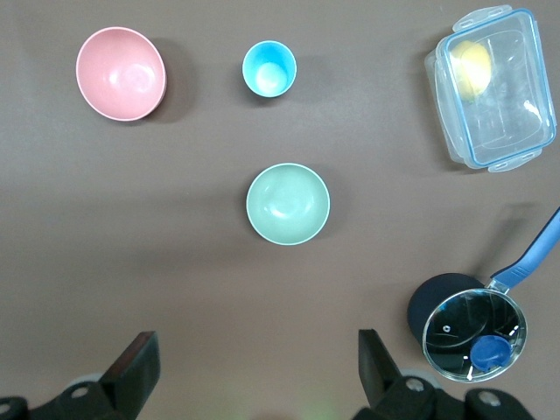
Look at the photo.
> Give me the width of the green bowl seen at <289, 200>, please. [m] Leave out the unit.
0.137
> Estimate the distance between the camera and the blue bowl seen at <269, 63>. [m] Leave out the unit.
0.541
